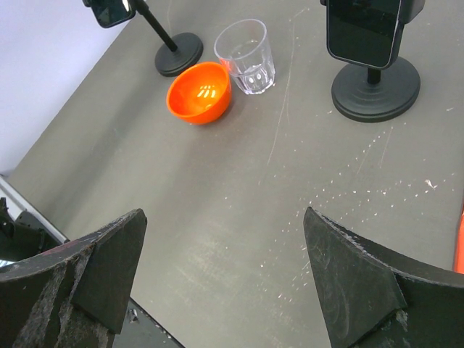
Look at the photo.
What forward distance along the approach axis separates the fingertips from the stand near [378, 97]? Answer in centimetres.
24.5 cm
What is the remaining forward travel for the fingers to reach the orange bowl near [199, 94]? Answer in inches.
13.5 in
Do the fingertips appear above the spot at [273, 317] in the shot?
yes
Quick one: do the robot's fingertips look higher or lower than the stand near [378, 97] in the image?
lower
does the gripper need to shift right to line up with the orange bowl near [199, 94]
no
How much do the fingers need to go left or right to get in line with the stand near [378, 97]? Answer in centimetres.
right 20.2 cm
